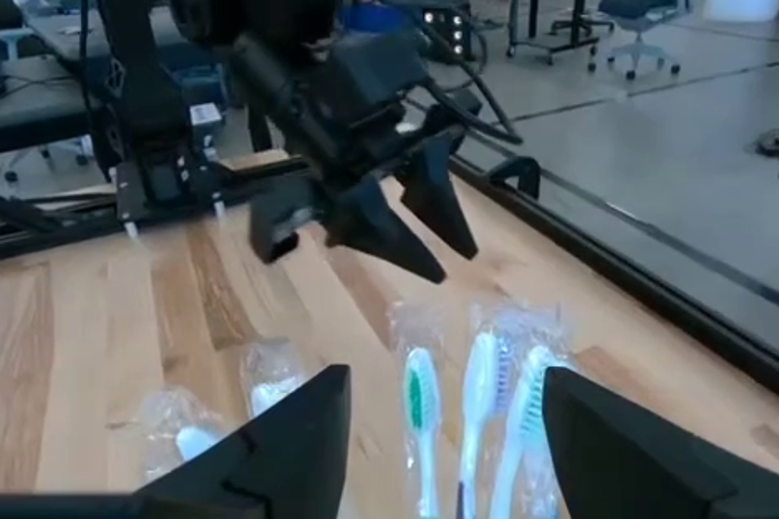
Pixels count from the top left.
- the toothbrush at 420,373 lateral offset: left by 2 mm
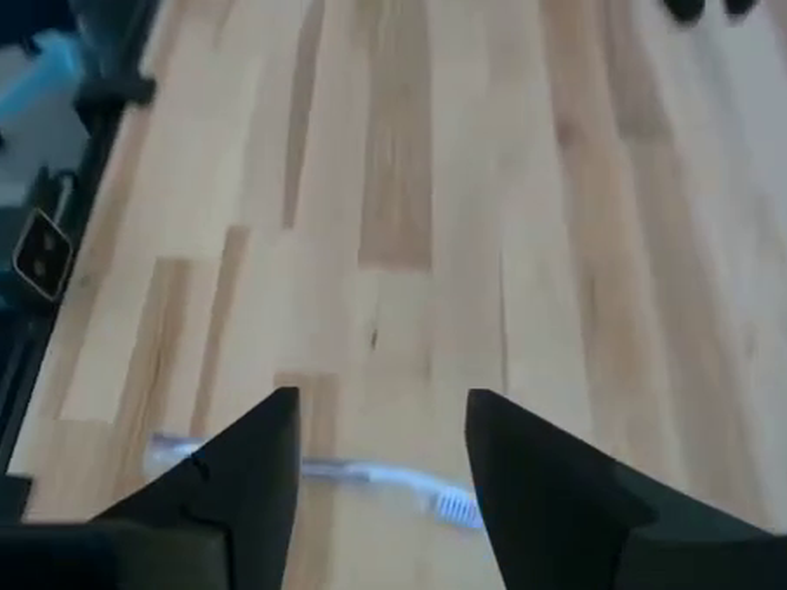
- the plastic-wrapped toothbrush lateral offset: right by 48 mm
